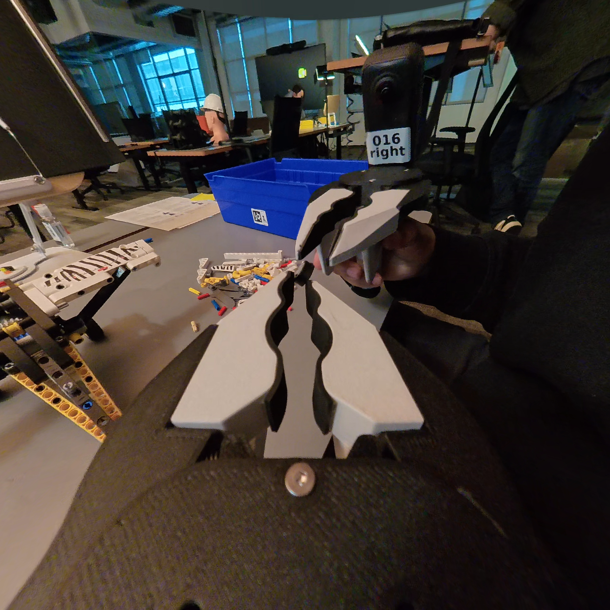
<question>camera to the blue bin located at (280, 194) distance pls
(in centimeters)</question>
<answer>approximately 43.4 centimeters</answer>
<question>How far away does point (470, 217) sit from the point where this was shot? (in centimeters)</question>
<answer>approximately 202.6 centimeters</answer>
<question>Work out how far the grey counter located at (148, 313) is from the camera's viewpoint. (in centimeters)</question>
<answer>approximately 32.9 centimeters</answer>
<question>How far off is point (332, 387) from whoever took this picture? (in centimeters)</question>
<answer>approximately 7.3 centimeters</answer>
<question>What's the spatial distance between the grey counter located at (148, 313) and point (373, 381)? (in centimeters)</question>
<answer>approximately 33.6 centimeters</answer>
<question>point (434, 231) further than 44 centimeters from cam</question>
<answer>no</answer>
